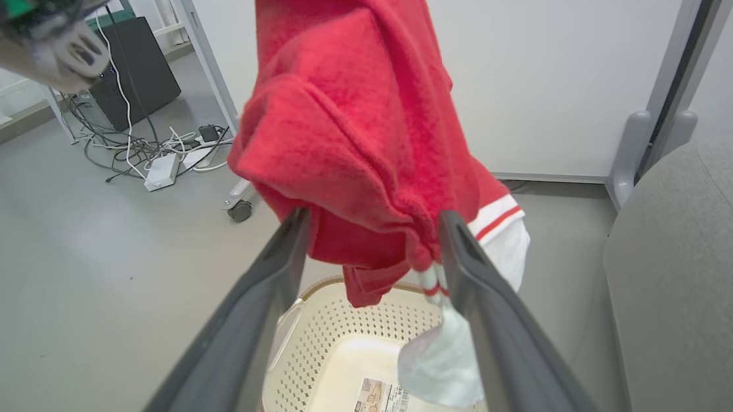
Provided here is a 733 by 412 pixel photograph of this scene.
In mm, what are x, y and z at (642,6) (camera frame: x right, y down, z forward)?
(461, -336, 492)

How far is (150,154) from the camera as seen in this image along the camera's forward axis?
1376 mm

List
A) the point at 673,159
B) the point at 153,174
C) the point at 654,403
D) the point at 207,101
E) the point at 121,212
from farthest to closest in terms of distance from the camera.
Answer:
the point at 207,101
the point at 153,174
the point at 121,212
the point at 673,159
the point at 654,403

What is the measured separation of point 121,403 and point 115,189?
0.895 metres

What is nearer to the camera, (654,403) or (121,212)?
(654,403)

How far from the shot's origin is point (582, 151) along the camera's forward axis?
687 mm

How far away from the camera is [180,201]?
3.491 ft

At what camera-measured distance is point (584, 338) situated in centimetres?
53.1

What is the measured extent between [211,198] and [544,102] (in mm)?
985

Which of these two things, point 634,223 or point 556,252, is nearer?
point 634,223

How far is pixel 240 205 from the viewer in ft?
2.994

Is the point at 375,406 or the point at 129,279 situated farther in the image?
the point at 129,279

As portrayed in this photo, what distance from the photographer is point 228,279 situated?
0.769 m

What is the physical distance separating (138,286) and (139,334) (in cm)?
15.7

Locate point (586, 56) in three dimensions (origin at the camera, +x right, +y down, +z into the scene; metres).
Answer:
(0.410, -0.280, 0.566)

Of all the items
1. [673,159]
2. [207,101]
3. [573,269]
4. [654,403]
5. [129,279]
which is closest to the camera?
[654,403]

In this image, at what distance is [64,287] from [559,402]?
116.3cm

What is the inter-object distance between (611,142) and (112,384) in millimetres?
1123

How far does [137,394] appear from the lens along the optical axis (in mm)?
587

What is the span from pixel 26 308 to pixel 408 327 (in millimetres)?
990

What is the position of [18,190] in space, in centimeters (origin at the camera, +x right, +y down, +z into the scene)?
(-151.7, -6.7, 135.7)

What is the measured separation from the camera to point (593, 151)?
680 mm

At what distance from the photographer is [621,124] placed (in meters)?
0.625
